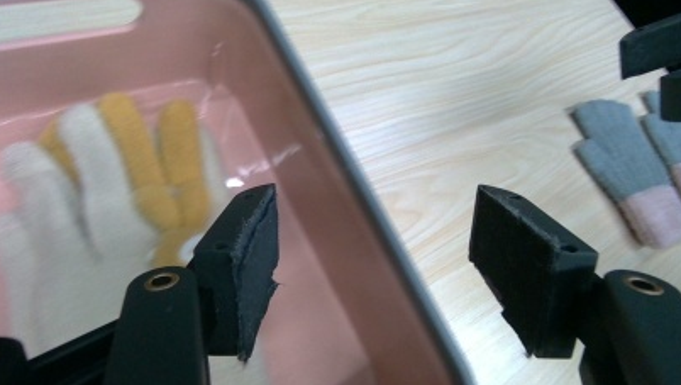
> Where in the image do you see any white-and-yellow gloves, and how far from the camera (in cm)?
(112, 180), 19.0 centimetres
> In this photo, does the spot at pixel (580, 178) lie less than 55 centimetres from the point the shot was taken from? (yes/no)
yes
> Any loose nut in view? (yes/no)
no
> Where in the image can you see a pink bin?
(358, 214)
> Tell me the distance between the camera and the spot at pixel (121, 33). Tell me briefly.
About 19.9 centimetres.
